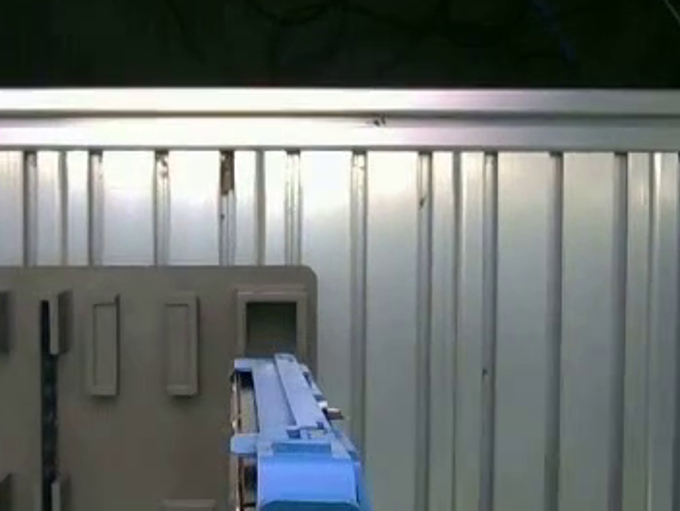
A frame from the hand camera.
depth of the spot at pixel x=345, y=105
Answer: about 46.8 cm
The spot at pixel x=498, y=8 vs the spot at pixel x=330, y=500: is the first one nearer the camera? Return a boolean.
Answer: false
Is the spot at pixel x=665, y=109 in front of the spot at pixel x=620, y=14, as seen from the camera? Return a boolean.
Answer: true
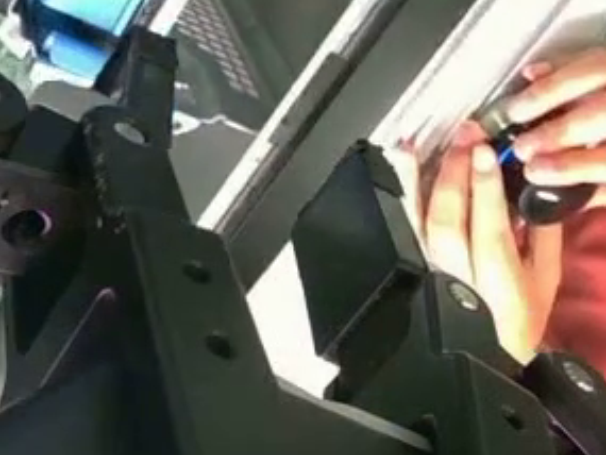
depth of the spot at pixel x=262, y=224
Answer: about 25.3 cm
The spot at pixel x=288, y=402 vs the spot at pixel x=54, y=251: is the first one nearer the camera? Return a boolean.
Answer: true
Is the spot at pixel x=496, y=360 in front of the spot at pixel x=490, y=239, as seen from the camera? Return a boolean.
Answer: true
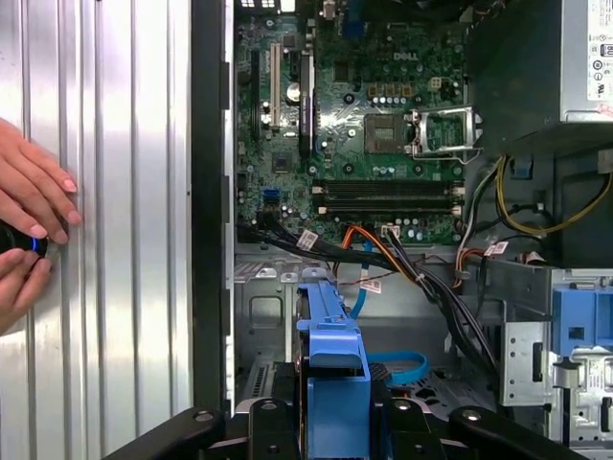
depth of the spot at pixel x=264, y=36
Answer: about 40.2 cm
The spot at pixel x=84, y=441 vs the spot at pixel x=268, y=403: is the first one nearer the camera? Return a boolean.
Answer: false
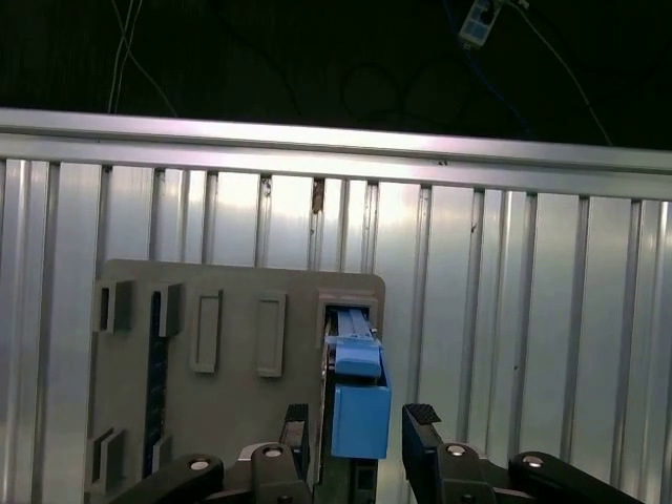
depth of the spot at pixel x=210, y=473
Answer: about 10.2 cm
